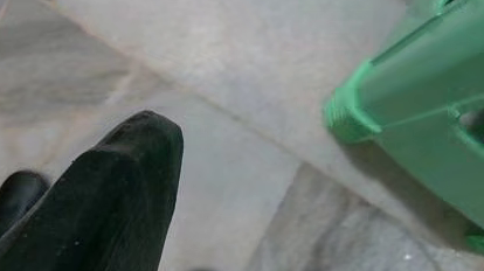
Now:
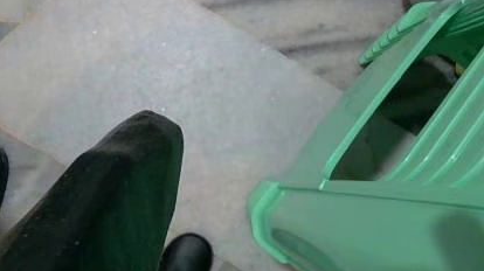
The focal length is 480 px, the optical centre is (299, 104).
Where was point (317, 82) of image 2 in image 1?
out of view
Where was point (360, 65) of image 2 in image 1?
out of view
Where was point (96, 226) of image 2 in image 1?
on the gripper
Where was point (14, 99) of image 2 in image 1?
[108, 10]
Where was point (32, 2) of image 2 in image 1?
out of view
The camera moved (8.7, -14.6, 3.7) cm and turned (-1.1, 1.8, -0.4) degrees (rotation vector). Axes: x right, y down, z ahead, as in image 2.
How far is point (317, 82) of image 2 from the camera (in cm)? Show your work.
In image 1: out of view, so can't triangulate
Depth ~ 71.0 cm
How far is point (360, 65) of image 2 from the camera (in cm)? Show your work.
In image 1: out of view, so can't triangulate
Depth ~ 72.0 cm
